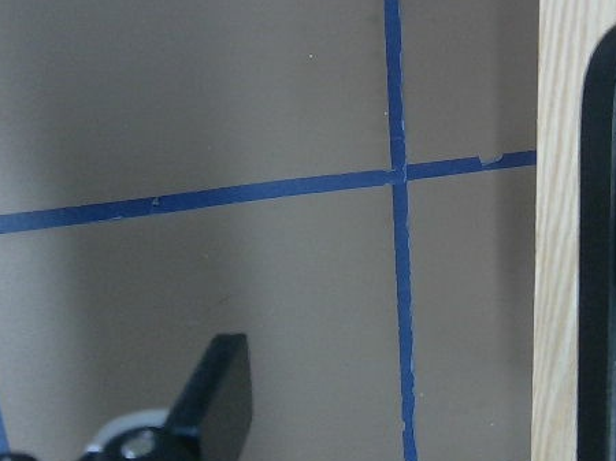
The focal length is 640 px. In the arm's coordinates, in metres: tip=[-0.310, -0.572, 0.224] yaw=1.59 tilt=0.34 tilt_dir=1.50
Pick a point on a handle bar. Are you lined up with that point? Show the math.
Handle bar: pixel (609, 278)
Going straight down, the gripper lands at: (292, 175)
Gap right in the picture ≈ 0.029 m
Gap up in the picture ≈ 0.023 m, after correcting for the viewing angle (in raw pixels, the point is below the landing spot)
Picture right, in the arm's axes = (cos(yaw), sin(yaw)) = (cos(1.59), sin(1.59)) = (-0.019, 1.000)
Picture up, in the arm's axes = (-sin(yaw), cos(yaw)) = (-1.000, -0.019)
Move = gap right × picture right + gap up × picture up = 0.029 × (-0.019, 1.000) + 0.023 × (-1.000, -0.019) = (-0.024, 0.029) m
Target = tip + move = (-0.310, -0.572) + (-0.024, 0.029) = (-0.334, -0.543) m
Distance to move = √((-0.024)² + 0.029²) = 0.038 m
Lined up (within 0.02 m)? 0.038 ≥ 0.02, so no
